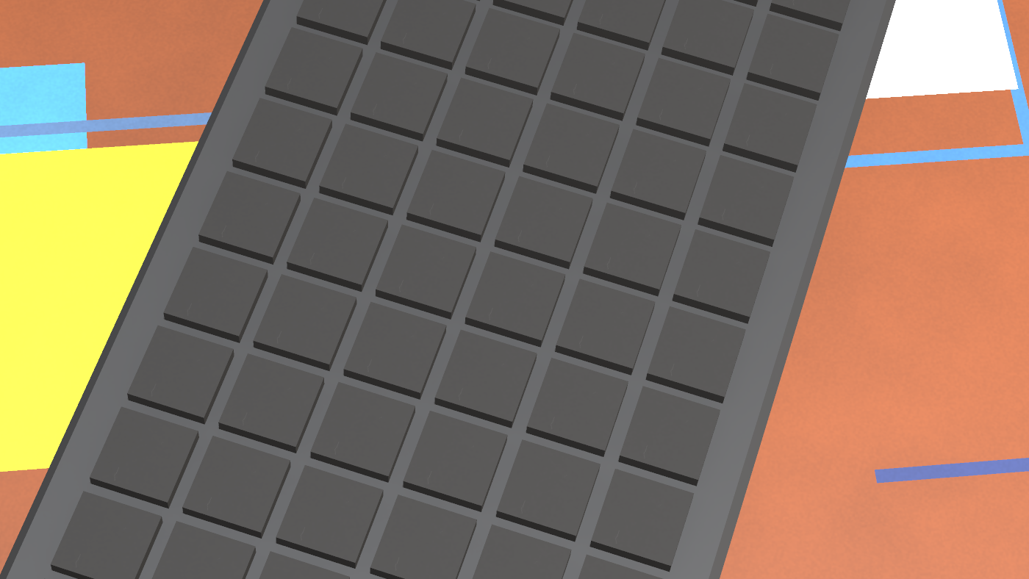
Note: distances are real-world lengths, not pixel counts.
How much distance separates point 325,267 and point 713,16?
103mm

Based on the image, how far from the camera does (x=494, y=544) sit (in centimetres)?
47.8

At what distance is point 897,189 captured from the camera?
541mm

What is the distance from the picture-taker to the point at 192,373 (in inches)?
19.37

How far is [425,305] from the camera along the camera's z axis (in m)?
0.502

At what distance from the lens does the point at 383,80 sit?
0.527 metres

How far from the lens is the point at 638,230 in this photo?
513 millimetres

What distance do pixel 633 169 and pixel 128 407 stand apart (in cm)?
11.5

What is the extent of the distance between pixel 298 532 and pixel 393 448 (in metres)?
0.025

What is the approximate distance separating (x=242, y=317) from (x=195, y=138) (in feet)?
0.187

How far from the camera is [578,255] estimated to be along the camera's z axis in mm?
513

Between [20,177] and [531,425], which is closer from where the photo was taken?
[531,425]

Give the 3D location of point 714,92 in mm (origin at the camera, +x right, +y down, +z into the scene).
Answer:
(42, -42, 530)

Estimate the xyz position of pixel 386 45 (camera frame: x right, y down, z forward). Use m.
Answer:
(-0.027, -0.052, 0.533)

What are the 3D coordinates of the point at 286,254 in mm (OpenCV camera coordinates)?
(-46, -7, 509)

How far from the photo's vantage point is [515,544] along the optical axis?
478mm

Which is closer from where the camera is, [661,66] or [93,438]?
[93,438]

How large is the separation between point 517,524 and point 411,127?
0.298 ft

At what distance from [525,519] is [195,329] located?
0.078 m

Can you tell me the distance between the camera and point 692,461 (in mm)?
488
